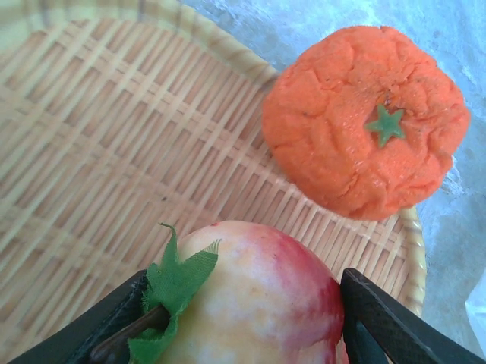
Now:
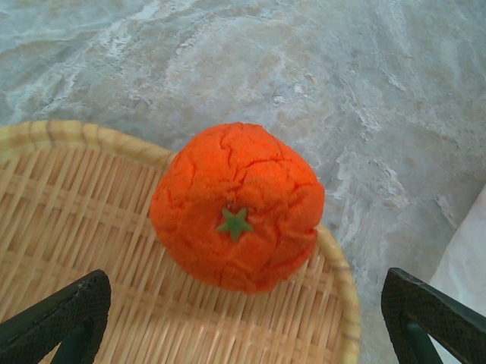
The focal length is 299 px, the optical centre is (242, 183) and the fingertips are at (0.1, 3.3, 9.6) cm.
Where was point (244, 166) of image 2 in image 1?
[413, 62]
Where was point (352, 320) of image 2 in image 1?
[418, 283]
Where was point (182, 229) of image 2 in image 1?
[332, 114]
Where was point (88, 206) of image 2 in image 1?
[162, 99]
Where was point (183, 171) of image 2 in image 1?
[342, 52]
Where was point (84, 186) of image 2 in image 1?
[163, 76]
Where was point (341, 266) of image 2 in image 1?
[414, 227]
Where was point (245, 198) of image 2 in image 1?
[410, 96]
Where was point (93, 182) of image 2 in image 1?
[174, 74]
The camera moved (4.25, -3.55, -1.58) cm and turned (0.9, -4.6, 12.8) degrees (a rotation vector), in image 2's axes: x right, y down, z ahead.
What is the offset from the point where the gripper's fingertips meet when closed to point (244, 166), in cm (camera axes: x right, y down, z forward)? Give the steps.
Same point in image 1: (413, 62)
Lens distortion: small
Without the rotation = (413, 62) rotated by (-0.9, 4.6, -12.8) degrees = (412, 23)
Disparity in x = 412 - 244 = 168 px
Pixels from centre = 412 - 242 = 170 px
Depth = (focal length · move right - pixels from centre · move ahead) / disparity = (299 · 4.25 - 170 · (-1.58)) / 168 = (1270.75 - (-268.6)) / 168 = 1539.35 / 168 = 9.2 cm
Right of the camera = (x - centre x) · depth / focal length = (244 - 242) · 9.2 / 299 = 0.1 cm
Down from the camera = (y - centre y) · depth / focal length = (166 - 183) · 9.2 / 299 = -0.5 cm
Offset = (right, down, depth) - fingertips = (0.1, -0.5, 9.2) - (0.1, 3.3, 9.6) = (0.0, -3.8, -0.4) cm
Would the fingertips close on that exact spot? no
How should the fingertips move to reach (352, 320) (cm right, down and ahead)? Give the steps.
Same point in image 1: (418, 283)
Lens distortion: small
Without the rotation = (418, 283) rotated by (-0.9, 4.6, -12.8) degrees = (473, 247)
Disparity in x = 473 - 352 = 121 px
Pixels from centre = 473 - 242 = 231 px
Depth = (focal length · move right - pixels from centre · move ahead) / disparity = (299 · 4.25 - 231 · (-1.58)) / 121 = (1270.75 - (-364.98)) / 121 = 1635.73 / 121 = 13.5 cm
Right of the camera = (x - centre x) · depth / focal length = (352 - 242) · 13.5 / 299 = 5.0 cm
Down from the camera = (y - centre y) · depth / focal length = (320 - 183) · 13.5 / 299 = 6.2 cm
Offset = (right, down, depth) - fingertips = (5.0, 6.2, 13.5) - (0.1, 3.3, 9.6) = (4.9, 2.9, 3.9) cm
Would the fingertips close on that exact spot? no
